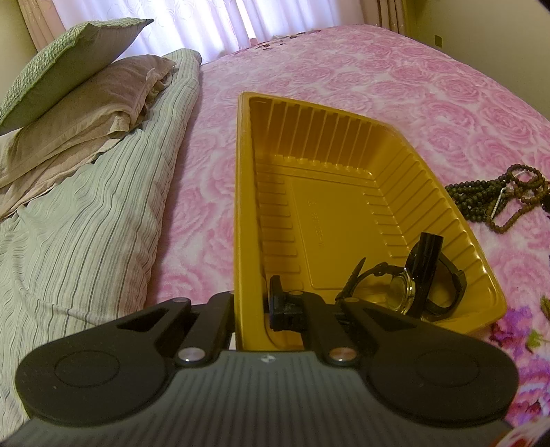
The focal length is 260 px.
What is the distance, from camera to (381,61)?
0.587 m

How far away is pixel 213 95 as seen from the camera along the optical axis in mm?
682

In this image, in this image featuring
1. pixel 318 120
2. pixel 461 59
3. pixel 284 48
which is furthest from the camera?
pixel 461 59

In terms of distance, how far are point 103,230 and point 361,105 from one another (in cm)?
47.3

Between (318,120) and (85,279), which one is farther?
(318,120)

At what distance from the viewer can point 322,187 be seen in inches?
10.53

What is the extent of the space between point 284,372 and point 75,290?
233mm

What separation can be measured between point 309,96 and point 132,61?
472 mm

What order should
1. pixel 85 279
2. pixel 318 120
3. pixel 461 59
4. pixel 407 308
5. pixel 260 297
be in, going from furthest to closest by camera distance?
pixel 461 59, pixel 318 120, pixel 85 279, pixel 407 308, pixel 260 297

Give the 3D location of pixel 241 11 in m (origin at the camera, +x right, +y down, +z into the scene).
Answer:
(-0.204, -1.342, 1.221)

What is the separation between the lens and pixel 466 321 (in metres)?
0.126

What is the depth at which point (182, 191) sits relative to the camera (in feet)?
1.290

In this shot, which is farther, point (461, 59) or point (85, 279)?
point (461, 59)

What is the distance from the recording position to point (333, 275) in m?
0.200

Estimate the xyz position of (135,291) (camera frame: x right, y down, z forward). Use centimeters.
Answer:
(-14.6, 7.2, 23.7)

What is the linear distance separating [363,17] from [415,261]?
1.971 metres

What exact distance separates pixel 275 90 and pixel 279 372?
2.140ft

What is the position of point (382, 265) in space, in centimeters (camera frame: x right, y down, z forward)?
(8.5, 3.3, 18.9)

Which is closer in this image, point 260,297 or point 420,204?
point 260,297

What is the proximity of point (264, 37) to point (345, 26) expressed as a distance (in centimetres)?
69.3

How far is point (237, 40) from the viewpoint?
1.377 metres

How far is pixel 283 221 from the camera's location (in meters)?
0.223

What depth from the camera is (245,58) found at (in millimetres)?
893
